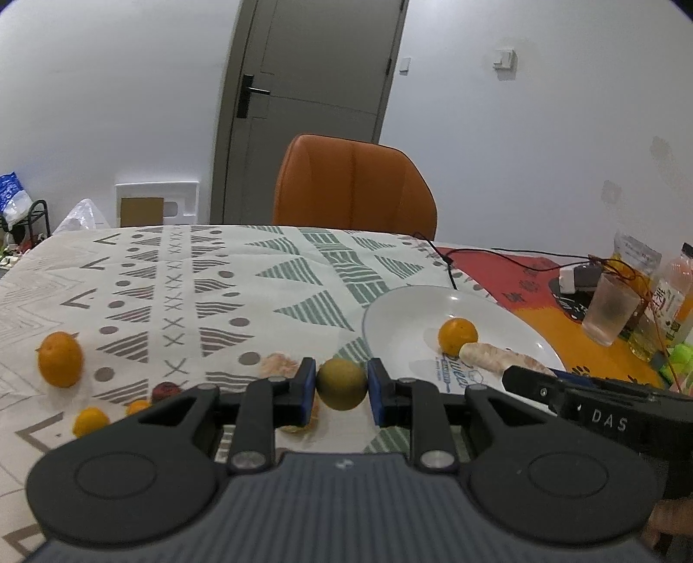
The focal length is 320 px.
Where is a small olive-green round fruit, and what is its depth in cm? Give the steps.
Pixel: (341, 383)
Opposite edges: (341, 358), (341, 411)
Apparent size = 411 - 358 = 53 px
Physical size ≈ 2.3 cm
Distance = focal length * physical size / apparent size = 320 * 2.3 / 53 = 13.9 cm
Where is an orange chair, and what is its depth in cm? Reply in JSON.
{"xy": [353, 186], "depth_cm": 83.8}
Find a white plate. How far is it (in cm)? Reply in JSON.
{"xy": [403, 312], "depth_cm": 32.2}
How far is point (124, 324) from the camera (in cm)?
24.2
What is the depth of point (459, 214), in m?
1.198
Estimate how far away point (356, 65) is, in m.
1.441
